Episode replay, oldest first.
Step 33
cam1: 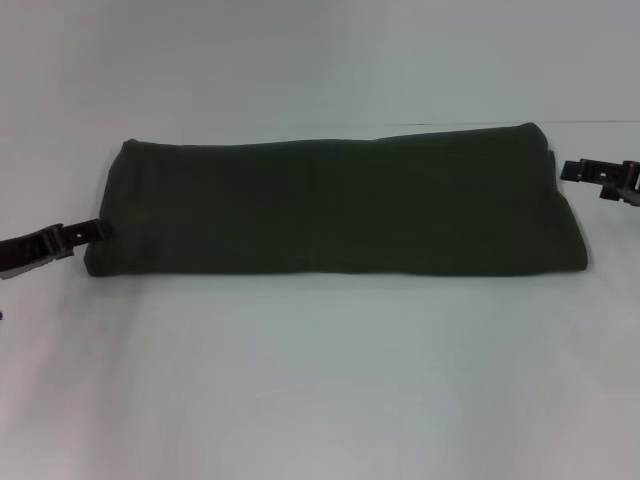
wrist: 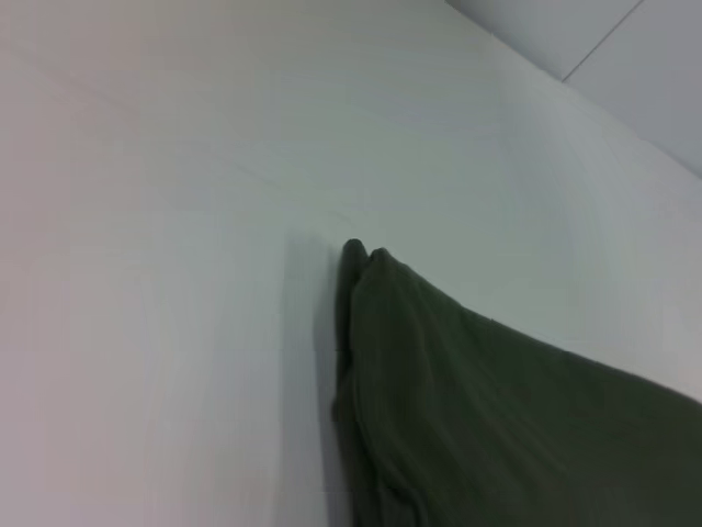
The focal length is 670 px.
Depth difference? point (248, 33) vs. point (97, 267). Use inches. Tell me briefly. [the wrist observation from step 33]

Point (248, 33) is farther by 8.2in.

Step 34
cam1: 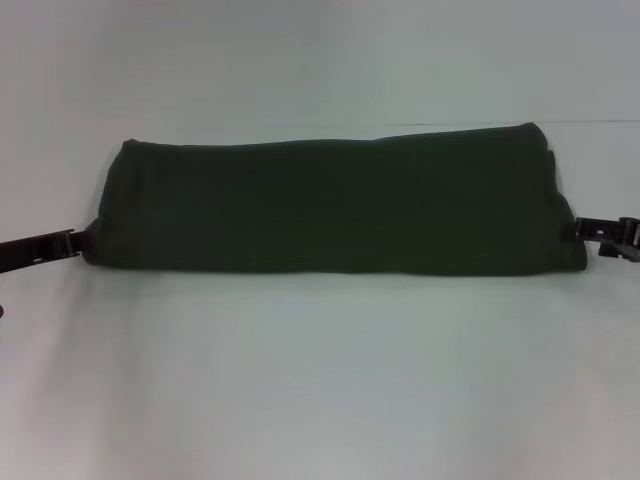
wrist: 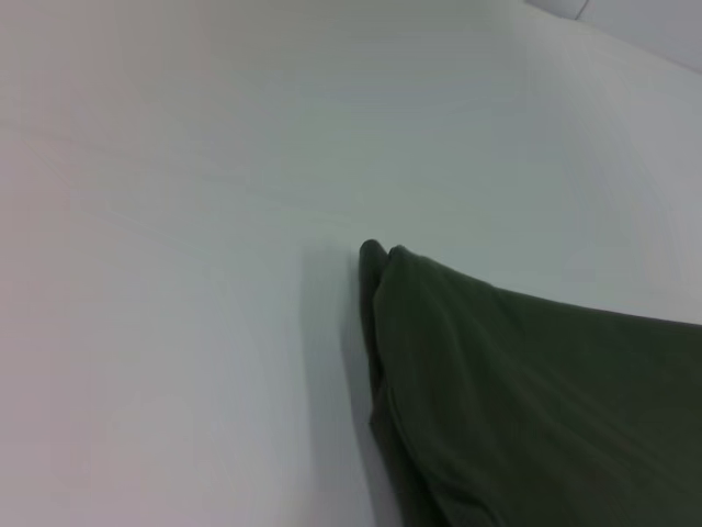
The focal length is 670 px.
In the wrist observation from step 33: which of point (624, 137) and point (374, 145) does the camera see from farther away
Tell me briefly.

Point (624, 137) is the more distant one.

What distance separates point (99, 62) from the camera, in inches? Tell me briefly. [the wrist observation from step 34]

14.6in from the camera.

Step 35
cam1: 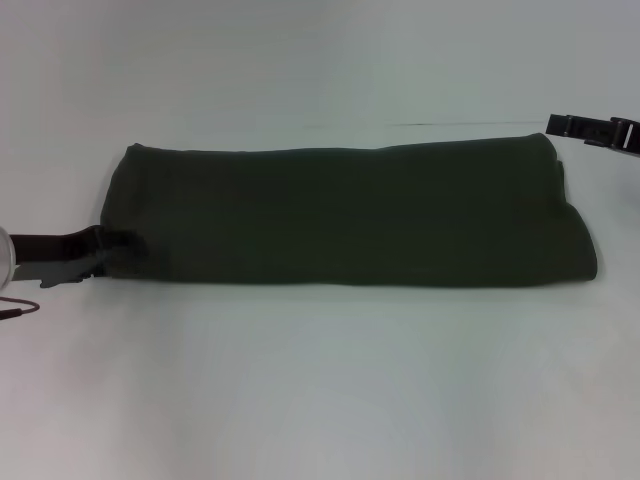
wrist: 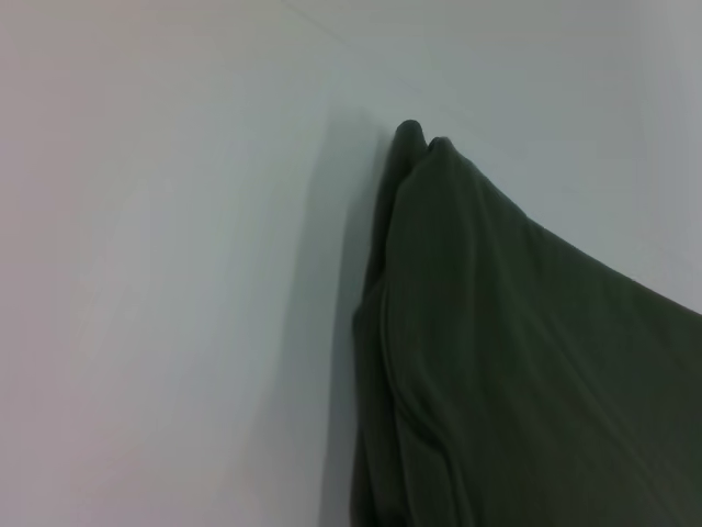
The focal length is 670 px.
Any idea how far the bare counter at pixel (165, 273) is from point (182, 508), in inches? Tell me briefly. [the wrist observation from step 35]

About 2.7in apart.

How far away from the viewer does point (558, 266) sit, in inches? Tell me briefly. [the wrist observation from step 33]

Somewhere near 20.8in.

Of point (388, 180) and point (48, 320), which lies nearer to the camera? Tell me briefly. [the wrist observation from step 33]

Pretty sure it's point (48, 320).

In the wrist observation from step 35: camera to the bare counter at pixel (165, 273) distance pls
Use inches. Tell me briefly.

About 8.1in from the camera.

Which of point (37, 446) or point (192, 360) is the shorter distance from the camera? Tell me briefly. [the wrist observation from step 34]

That would be point (37, 446).

